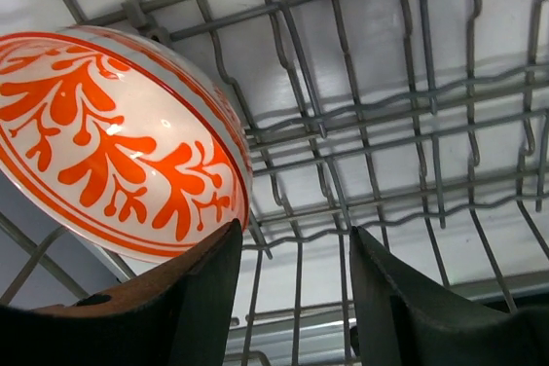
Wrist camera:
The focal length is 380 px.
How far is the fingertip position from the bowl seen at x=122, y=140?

10.6 centimetres

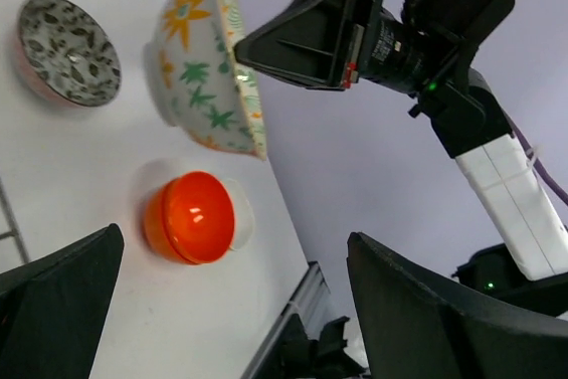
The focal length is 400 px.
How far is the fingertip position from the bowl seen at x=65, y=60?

39.4 centimetres

